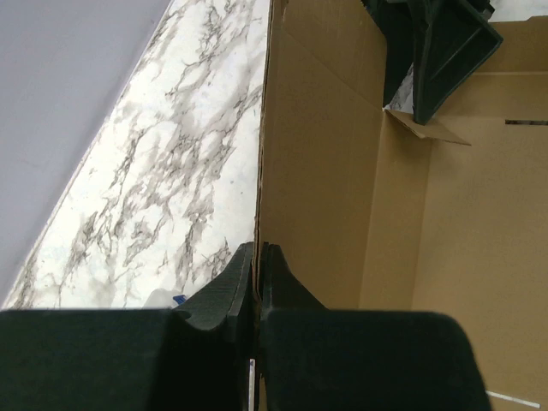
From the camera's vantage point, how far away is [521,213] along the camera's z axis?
31.7 cm

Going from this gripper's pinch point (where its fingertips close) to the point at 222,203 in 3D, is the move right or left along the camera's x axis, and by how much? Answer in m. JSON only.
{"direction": "left", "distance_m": 0.065}

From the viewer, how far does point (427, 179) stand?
34.7 cm

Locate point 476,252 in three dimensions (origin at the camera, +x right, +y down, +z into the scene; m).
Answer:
(0.197, 0.042, 0.328)

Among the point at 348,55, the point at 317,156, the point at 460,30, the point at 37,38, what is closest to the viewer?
the point at 317,156

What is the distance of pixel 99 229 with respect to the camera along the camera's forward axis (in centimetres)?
50.1

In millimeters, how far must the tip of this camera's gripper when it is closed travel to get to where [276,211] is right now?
25

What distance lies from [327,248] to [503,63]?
0.854ft

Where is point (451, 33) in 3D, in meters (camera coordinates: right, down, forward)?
(0.130, -0.131, 0.248)

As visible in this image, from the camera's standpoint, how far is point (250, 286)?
10.3 centimetres

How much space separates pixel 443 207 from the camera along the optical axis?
1.115 ft

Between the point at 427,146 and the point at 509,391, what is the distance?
0.248 m

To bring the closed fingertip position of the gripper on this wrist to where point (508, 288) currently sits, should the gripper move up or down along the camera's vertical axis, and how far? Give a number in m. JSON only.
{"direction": "down", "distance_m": 0.057}

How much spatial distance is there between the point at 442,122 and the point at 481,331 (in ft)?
0.694

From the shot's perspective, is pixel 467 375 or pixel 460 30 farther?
pixel 460 30

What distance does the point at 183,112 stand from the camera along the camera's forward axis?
483mm

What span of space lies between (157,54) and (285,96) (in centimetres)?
44.2

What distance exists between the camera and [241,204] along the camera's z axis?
43.1 cm

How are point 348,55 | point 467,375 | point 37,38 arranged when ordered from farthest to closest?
point 37,38, point 348,55, point 467,375

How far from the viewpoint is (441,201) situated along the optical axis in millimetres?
341

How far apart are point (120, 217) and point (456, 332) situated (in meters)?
0.521

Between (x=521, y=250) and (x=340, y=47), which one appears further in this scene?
(x=521, y=250)

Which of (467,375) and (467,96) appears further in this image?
(467,96)

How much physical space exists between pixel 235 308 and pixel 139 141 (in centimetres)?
48.2

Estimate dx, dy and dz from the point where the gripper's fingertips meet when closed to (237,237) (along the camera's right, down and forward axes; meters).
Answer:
(-0.043, 0.017, 0.277)

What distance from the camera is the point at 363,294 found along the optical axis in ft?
0.975

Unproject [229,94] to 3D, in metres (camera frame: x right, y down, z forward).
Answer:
(-0.065, -0.159, 0.463)
